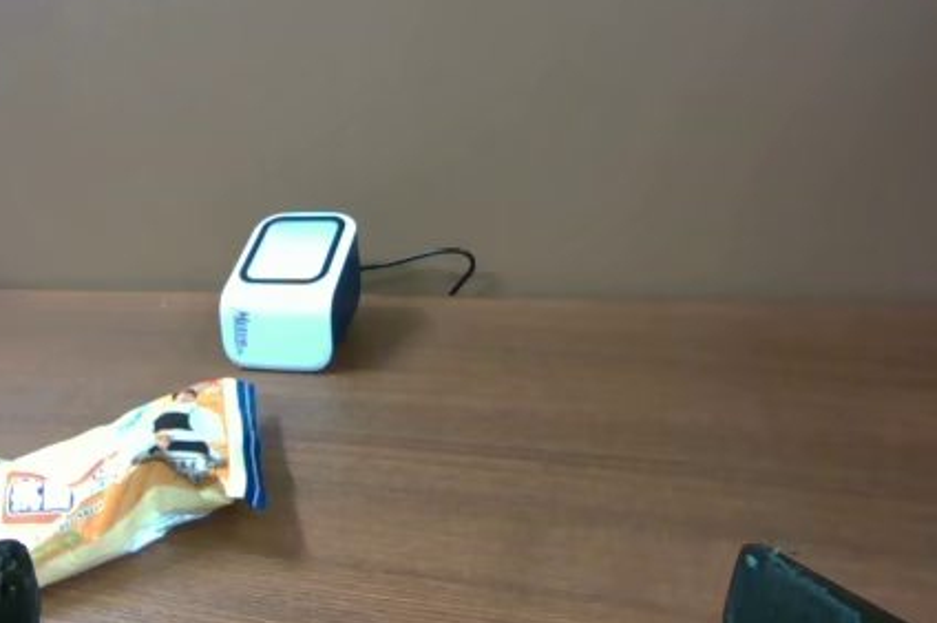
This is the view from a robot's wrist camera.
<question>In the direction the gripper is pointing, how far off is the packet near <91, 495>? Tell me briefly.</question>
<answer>Around 21.4 centimetres to go.</answer>
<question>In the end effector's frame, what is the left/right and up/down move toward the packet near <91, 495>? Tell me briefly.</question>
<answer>Go 14.6 centimetres to the left and 16.0 centimetres down.</answer>
